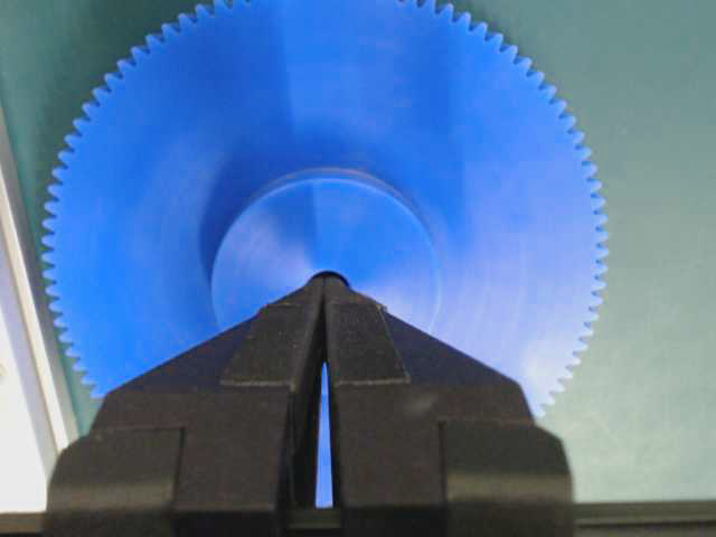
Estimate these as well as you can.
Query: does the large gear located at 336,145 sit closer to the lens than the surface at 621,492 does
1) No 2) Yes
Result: 2
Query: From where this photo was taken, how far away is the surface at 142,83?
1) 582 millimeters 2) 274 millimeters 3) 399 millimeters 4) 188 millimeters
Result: 4
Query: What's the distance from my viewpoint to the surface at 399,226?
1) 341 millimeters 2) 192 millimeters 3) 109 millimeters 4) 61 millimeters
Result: 2
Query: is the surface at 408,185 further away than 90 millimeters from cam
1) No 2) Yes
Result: 2
